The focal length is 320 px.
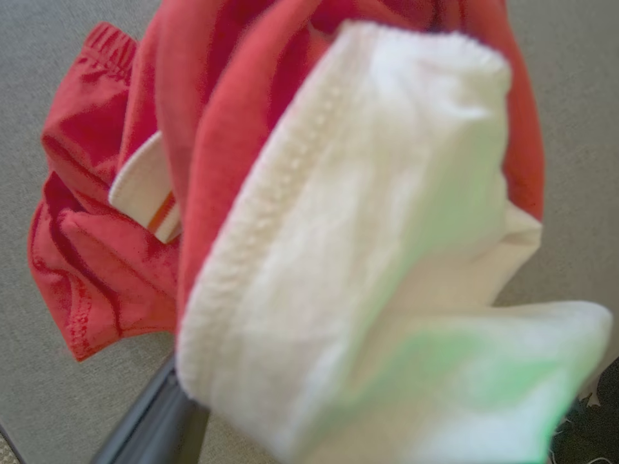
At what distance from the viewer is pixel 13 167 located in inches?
7.09

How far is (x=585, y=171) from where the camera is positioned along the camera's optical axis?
0.795ft

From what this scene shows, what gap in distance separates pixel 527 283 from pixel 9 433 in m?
0.343

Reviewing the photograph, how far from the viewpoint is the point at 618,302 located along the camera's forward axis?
24.2 cm

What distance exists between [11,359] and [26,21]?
0.673 feet

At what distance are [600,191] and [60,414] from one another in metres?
0.402

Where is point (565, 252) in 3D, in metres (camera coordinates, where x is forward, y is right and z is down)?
(0.232, 0.189, 0.015)

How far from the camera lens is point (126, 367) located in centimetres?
17.8

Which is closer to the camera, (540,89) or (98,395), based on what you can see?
(98,395)

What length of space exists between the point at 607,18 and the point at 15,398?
0.536 meters

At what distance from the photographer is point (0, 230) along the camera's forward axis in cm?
17.9

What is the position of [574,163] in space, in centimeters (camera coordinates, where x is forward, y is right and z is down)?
(24.1, 20.4, -5.3)

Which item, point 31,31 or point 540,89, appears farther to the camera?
point 540,89

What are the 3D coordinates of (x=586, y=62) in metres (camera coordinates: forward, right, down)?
(0.259, 0.233, -0.143)

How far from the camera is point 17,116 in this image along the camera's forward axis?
182 mm

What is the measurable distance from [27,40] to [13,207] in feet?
0.338

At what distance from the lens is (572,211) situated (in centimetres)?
23.6

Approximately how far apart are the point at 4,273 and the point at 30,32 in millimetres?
147

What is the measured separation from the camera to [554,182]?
236mm

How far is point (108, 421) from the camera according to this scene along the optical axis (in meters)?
0.177
